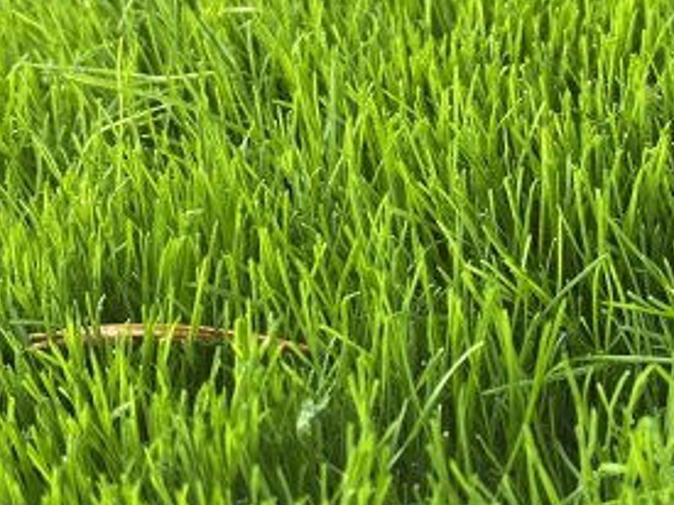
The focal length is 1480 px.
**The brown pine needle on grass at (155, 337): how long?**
about 80 millimetres

